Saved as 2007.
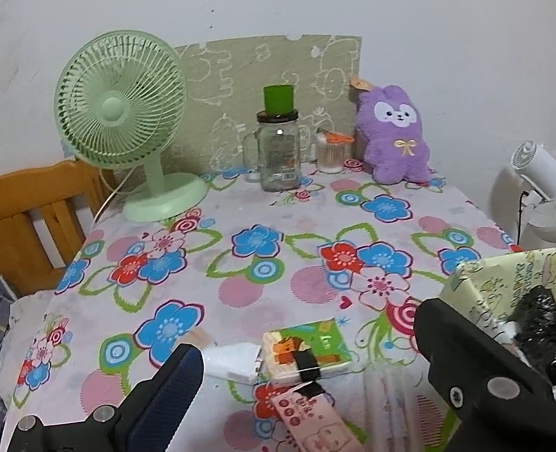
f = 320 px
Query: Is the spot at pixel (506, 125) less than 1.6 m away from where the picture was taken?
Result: yes
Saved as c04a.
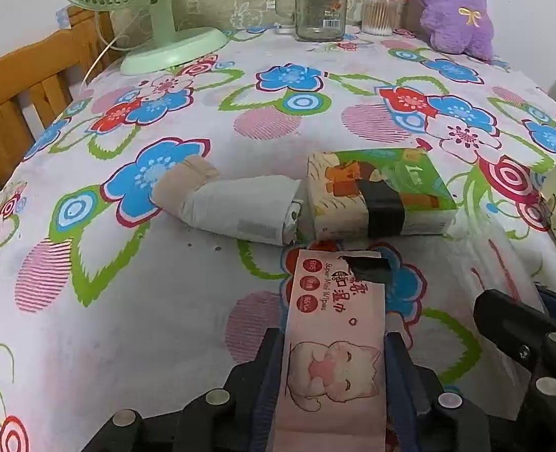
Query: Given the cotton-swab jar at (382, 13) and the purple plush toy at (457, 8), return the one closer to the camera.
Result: the purple plush toy
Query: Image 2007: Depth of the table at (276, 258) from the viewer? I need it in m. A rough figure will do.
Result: about 0.41 m
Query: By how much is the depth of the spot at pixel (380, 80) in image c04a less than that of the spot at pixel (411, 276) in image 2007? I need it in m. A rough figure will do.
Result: 0.06 m
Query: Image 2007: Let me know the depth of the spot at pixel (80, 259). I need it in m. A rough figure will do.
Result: about 0.46 m
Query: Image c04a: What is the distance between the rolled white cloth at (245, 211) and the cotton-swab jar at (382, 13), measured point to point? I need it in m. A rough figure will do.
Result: about 0.47 m
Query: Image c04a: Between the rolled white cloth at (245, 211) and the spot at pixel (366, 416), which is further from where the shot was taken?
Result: the rolled white cloth at (245, 211)
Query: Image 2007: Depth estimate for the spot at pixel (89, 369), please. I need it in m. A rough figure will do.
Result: about 0.28 m
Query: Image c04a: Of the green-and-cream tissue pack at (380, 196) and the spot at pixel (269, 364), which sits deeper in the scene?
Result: the green-and-cream tissue pack at (380, 196)
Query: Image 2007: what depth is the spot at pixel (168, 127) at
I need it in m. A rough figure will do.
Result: about 0.45 m
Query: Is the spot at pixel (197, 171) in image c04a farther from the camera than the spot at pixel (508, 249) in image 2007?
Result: no
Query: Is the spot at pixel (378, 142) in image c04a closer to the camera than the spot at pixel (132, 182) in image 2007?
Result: yes
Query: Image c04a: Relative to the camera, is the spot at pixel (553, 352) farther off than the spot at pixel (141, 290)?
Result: no
